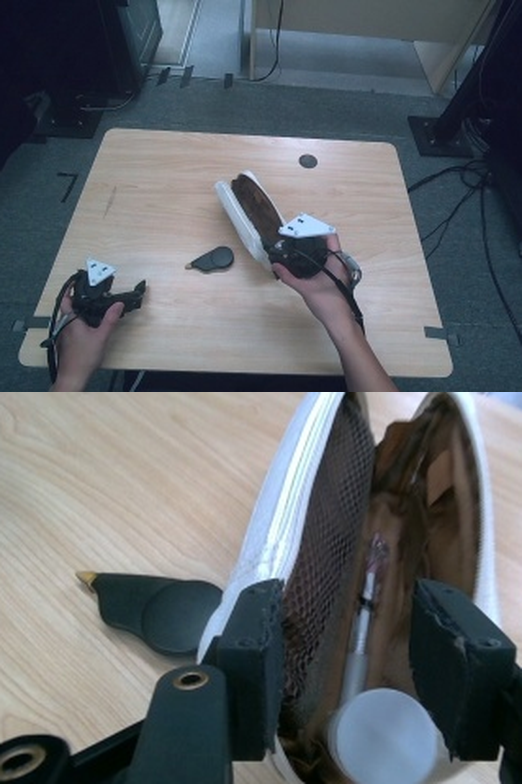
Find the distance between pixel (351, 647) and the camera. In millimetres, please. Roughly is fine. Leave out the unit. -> 217
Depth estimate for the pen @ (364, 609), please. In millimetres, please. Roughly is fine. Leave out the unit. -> 228
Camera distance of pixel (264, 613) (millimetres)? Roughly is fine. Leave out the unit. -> 85
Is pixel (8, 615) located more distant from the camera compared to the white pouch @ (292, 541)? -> Yes.
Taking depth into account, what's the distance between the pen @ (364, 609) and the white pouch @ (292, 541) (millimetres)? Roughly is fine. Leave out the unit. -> 126
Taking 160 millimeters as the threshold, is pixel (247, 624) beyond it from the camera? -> No.
